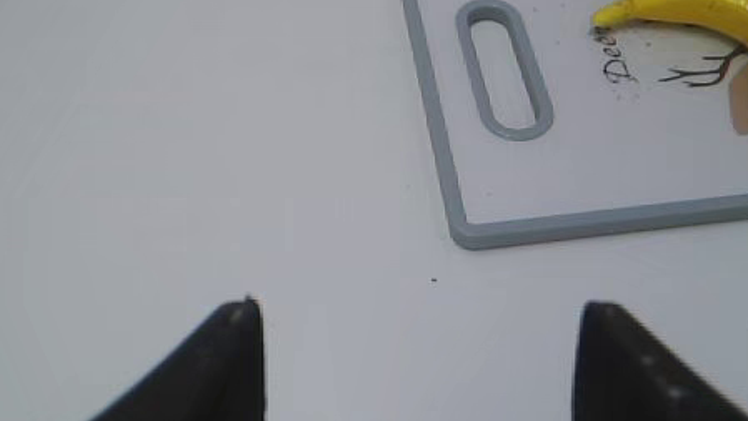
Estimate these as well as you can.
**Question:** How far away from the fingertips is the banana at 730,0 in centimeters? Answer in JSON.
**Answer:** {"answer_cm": 39.5}

